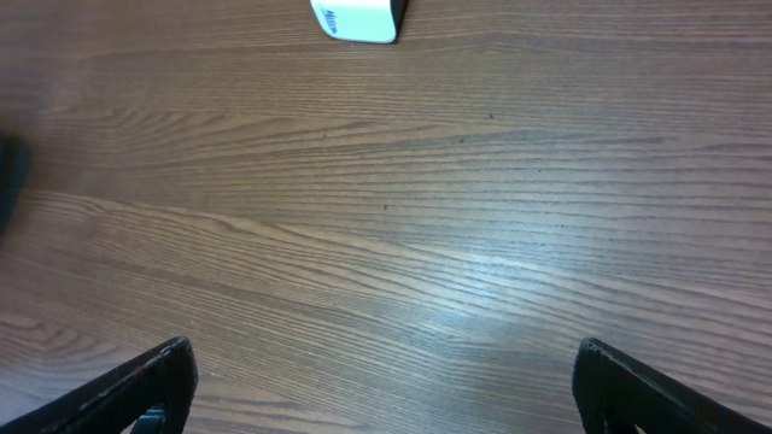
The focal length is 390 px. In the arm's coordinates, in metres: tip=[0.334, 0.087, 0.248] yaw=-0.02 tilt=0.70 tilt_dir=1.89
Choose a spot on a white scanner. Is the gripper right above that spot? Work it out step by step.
White scanner: pixel (355, 19)
Spot straight below the gripper: (464, 319)
Error right in the picture ~ -0.095 m
Error up in the picture ~ 0.295 m
Picture right, in the arm's axes = (cos(yaw), sin(yaw)) = (cos(-0.02), sin(-0.02)) = (1.000, -0.020)
Picture up, in the arm's axes = (-sin(yaw), cos(yaw)) = (0.020, 1.000)
Move = error right * picture right + error up * picture up = -0.095 * (1.000, -0.020) + 0.295 * (0.020, 1.000) = (-0.089, 0.297) m
Goal = tip + move = (0.334, 0.087) + (-0.089, 0.297) = (0.245, 0.384) m
Distance to move = sqrt((-0.089)**2 + 0.297**2) = 0.310 m
Lined up (within 0.02 m)? 0.310 >= 0.02, so no
